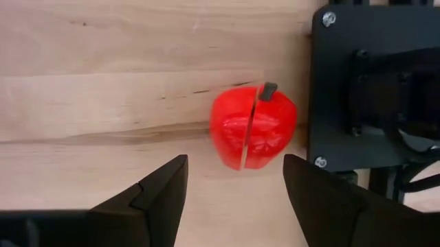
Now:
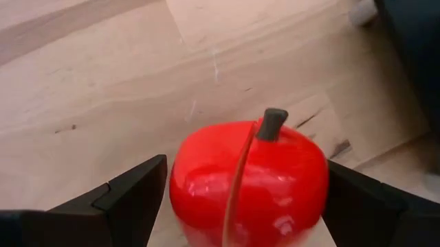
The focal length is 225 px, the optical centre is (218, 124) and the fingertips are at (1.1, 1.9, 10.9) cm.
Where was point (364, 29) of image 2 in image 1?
[307, 38]
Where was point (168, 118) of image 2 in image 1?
[153, 45]
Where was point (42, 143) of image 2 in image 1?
[58, 26]
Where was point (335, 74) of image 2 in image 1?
[274, 61]
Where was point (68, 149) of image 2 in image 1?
[77, 38]
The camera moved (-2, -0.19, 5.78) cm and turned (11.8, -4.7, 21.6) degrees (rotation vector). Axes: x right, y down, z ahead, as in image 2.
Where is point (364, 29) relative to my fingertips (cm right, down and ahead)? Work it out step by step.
Same point in image 1: (307, 38)
Lens distortion: small
Without the rotation = (307, 38) rotated by (-11.8, 4.7, -21.6) degrees = (293, 57)
Disparity in x = 293 − 364 = -71 px
Pixels from centre = 293 − 218 = 75 px
Depth = (focal length × move right − pixels from centre × move ahead) / disparity = (225 × (-2) − 75 × 5.78) / (-71) = (-450 − 433.5) / (-71) = -883.5 / (-71) = 12.4 cm
Right of the camera = (x − centre x) × depth / focal length = (364 − 218) × 12.4 / 225 = 8.0 cm
Down from the camera = (y − centre y) × depth / focal length = (29 − 124) × 12.4 / 225 = -5.2 cm
Offset = (right, down, depth) − fingertips = (8.0, -5.2, 12.4) − (1.1, 1.9, 10.9) = (6.9, -7.1, 1.5) cm
Would the fingertips close on that exact spot? no
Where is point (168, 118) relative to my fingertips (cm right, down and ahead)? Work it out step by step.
Same point in image 1: (153, 45)
Lens distortion: small
Without the rotation = (153, 45) rotated by (-11.8, 4.7, -21.6) degrees = (160, 118)
Disparity in x = 160 − 168 = -8 px, too small to triangulate
Estimated depth ≈ 11.7 cm
Right of the camera = (x − centre x) × depth / focal length = (168 − 218) × 11.7 / 225 = -2.6 cm
Down from the camera = (y − centre y) × depth / focal length = (118 − 124) × 11.7 / 225 = -0.3 cm
Offset = (right, down, depth) − fingertips = (-2.6, -0.3, 11.7) − (1.1, 1.9, 10.9) = (-3.7, -2.2, 0.8) cm
Would the fingertips close on that exact spot? maybe
